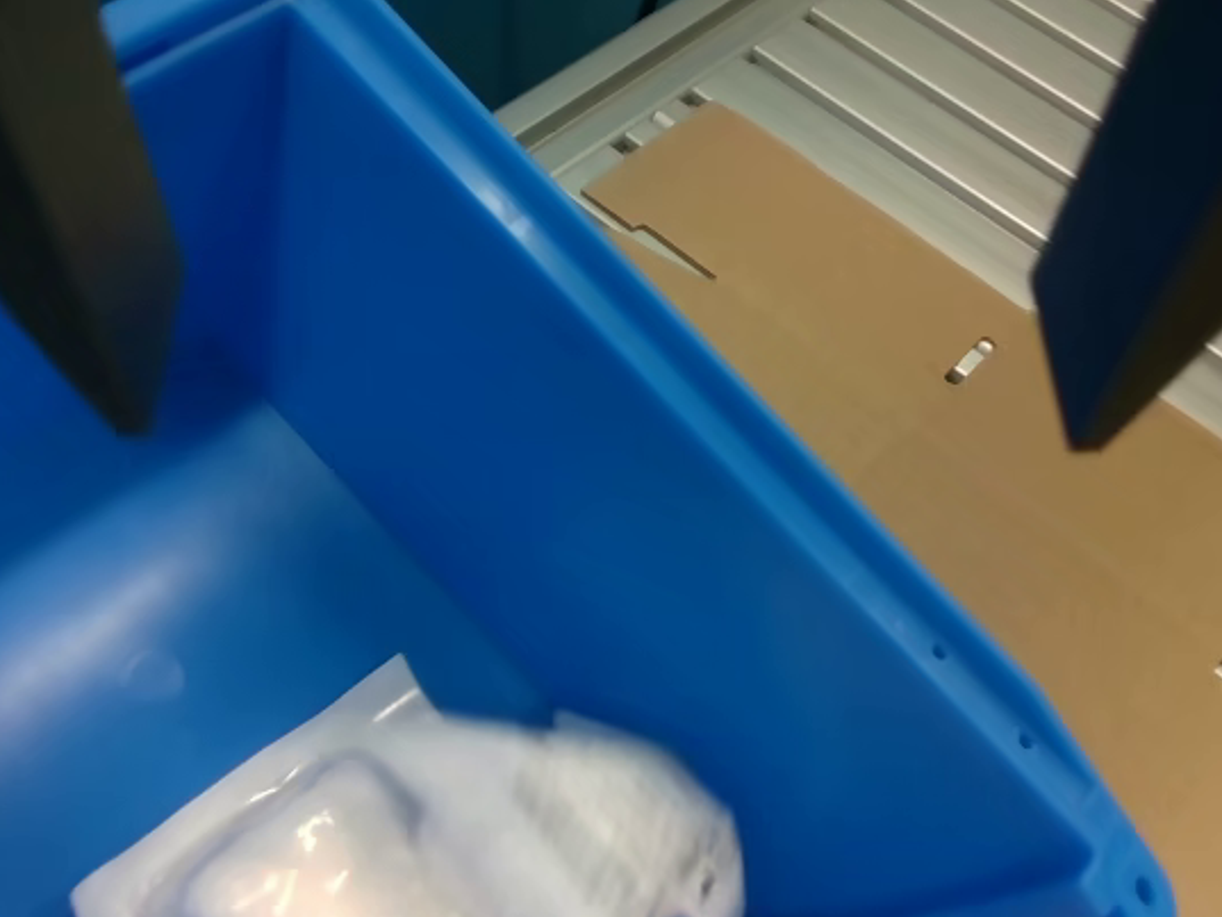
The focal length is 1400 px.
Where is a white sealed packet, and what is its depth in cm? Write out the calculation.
Position in the image: (574, 845)
Edges: (497, 890), (656, 751)
Apparent size = sqrt((656 - 497)^2 + (890 - 751)^2) = 211 px
True size ≈ 4.3 cm
Depth = focal length * true size / apparent size = 1400 * 4.3 / 211 = 28.5 cm
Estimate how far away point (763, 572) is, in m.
0.251
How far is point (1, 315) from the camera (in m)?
0.254
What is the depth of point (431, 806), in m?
0.290
